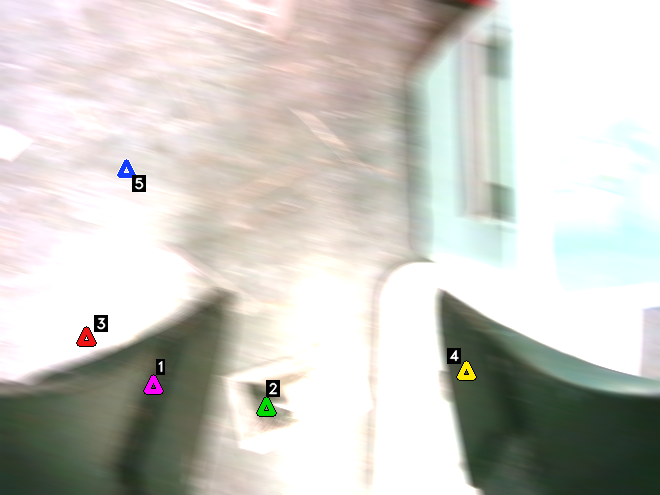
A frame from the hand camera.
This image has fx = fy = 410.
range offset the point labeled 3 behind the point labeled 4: 15.6 cm.
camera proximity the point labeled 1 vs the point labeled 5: The point labeled 1.
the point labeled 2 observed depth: 30.9 cm.
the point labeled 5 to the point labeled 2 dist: 20.1 cm.
